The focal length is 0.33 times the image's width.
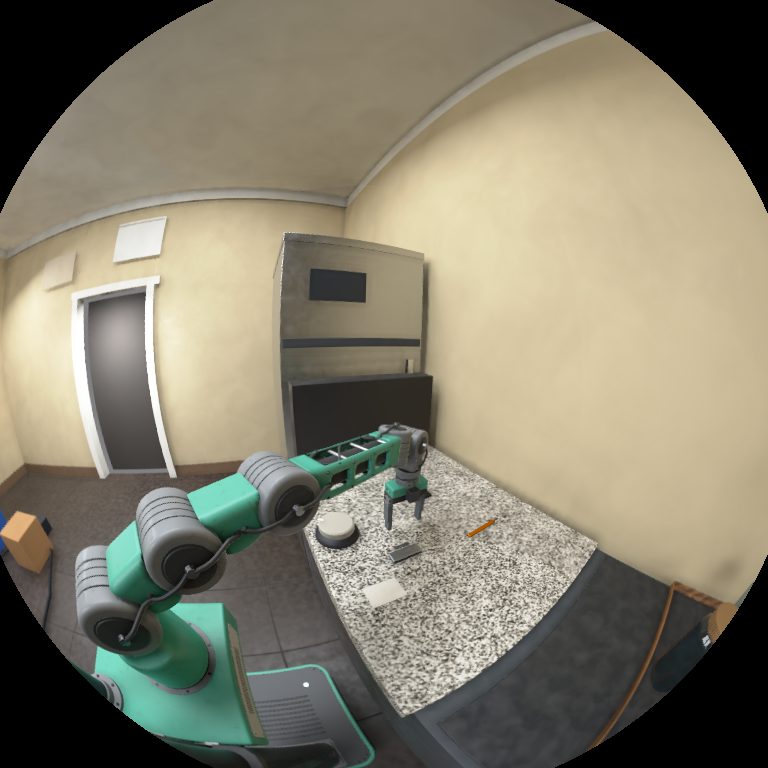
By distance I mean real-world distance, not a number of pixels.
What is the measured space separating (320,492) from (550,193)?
108.9cm

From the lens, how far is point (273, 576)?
1168 millimetres

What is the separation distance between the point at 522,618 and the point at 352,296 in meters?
1.256

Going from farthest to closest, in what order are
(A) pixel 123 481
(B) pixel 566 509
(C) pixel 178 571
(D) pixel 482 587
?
1. (A) pixel 123 481
2. (B) pixel 566 509
3. (D) pixel 482 587
4. (C) pixel 178 571

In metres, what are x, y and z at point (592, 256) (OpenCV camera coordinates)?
(0.636, -0.389, 0.516)

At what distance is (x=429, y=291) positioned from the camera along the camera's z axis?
1266 millimetres

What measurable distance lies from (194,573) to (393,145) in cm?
239.7

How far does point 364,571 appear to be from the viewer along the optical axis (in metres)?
0.522

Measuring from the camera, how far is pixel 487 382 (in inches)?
38.64

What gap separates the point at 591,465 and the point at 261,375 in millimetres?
2579

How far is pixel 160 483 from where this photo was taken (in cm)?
177.7

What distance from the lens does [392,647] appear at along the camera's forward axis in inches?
12.08

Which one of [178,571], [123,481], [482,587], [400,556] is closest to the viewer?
[178,571]

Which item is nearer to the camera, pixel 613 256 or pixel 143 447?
pixel 613 256

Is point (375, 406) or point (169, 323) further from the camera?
point (169, 323)

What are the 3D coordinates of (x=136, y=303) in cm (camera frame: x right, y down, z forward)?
(-258.0, -83.9, 163.7)

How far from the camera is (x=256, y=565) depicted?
1.224m

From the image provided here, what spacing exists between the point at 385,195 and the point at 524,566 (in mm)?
2250

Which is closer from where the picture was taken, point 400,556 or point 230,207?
point 400,556

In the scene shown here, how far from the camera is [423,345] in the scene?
1357 millimetres

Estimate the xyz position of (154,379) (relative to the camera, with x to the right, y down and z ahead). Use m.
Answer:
(-2.220, -0.044, 1.738)

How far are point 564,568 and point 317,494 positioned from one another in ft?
2.301

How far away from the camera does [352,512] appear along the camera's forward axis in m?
0.764
